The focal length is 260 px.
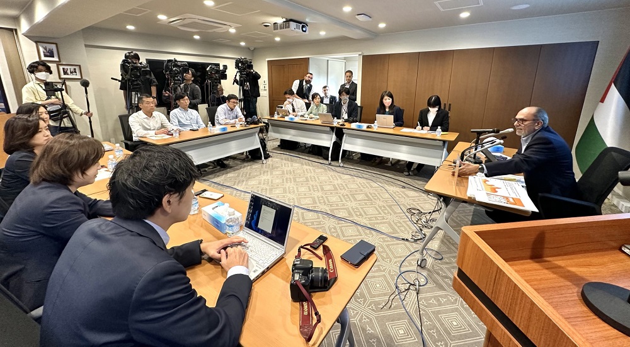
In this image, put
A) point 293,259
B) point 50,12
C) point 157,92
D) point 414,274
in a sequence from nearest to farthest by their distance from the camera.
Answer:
point 293,259 < point 414,274 < point 50,12 < point 157,92

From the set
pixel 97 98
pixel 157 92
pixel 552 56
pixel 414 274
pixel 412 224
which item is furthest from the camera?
pixel 157 92

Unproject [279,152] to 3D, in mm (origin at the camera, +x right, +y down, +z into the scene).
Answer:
(-801, -482, 5945)

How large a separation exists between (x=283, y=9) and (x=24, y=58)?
15.8 ft

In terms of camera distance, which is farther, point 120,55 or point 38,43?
point 120,55

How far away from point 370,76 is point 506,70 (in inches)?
108

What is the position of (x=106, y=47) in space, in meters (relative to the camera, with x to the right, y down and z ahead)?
(-4.69, -2.83, 5.93)

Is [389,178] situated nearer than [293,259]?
No

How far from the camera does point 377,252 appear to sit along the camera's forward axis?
247 centimetres

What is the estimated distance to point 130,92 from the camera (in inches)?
207

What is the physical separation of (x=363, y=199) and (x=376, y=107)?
3747 millimetres

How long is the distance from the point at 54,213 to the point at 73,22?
4539 mm

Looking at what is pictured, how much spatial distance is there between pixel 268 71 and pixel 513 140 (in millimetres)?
6953

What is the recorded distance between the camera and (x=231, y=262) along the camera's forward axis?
1076 mm

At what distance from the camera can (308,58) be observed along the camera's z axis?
24.8ft

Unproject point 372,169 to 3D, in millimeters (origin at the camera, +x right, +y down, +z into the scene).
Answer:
(1053, -81, 4824)

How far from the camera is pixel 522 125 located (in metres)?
2.24

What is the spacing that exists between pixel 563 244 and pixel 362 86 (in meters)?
6.30

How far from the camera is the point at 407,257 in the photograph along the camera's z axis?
7.80ft

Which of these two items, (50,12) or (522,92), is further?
(522,92)

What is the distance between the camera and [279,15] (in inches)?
169

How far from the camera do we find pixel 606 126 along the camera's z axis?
3.44 metres

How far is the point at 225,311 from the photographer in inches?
32.3
